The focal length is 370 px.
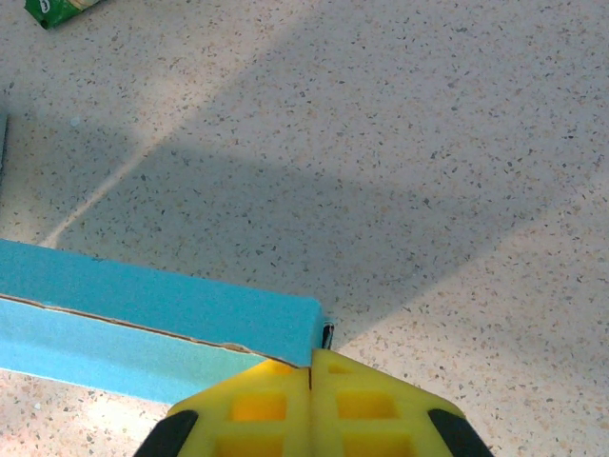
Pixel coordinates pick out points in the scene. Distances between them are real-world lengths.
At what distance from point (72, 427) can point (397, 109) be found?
287 mm

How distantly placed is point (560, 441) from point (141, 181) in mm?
298

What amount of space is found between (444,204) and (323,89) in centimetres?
11.4

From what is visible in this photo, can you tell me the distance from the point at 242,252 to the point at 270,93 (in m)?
0.113

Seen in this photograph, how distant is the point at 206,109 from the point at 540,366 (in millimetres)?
266

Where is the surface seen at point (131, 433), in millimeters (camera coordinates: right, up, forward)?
(-104, -120, 221)

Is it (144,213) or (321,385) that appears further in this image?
(144,213)

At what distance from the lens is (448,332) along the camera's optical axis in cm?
21.8

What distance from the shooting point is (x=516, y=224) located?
22.8 cm

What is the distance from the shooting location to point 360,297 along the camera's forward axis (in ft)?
0.744

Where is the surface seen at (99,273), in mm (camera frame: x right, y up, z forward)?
(-60, -12, 107)

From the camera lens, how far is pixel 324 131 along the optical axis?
0.824 ft

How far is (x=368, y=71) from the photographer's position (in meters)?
0.258

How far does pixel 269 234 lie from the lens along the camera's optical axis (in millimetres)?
239

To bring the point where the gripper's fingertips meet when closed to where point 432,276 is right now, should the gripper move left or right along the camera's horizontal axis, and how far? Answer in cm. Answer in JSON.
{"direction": "right", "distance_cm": 7.5}

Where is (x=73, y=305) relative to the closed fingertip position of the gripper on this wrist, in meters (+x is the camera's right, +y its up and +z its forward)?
(-0.063, 0.015, 0.004)

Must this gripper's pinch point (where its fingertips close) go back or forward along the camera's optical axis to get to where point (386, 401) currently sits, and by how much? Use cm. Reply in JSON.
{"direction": "back", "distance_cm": 2.3}

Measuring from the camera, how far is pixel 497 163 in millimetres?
237

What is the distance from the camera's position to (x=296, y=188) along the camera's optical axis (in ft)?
0.802

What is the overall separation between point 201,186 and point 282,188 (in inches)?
2.16

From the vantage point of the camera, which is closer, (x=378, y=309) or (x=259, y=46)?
(x=378, y=309)

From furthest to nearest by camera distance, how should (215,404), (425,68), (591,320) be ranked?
(425,68), (591,320), (215,404)

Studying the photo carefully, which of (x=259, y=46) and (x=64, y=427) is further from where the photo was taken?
(x=259, y=46)

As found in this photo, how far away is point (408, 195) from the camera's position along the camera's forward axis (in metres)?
0.237

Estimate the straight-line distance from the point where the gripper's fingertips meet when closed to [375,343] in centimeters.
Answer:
13.7

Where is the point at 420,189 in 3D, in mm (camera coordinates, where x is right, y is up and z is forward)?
(73, 27, 237)

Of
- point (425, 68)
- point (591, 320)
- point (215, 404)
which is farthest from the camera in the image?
point (425, 68)
